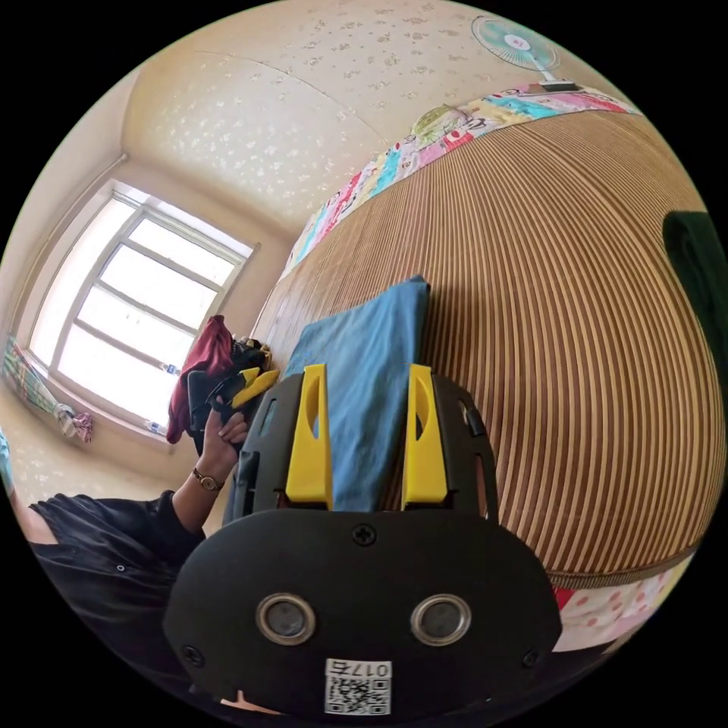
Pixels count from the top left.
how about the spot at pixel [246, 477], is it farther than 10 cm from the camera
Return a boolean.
False
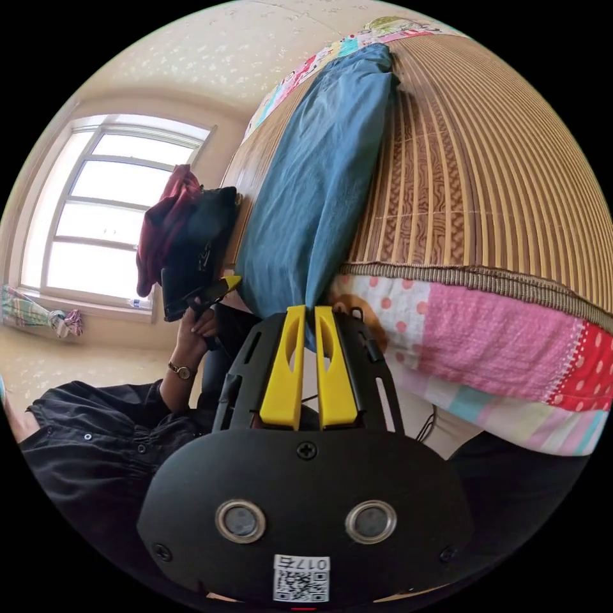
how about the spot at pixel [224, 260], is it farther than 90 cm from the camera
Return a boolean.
False
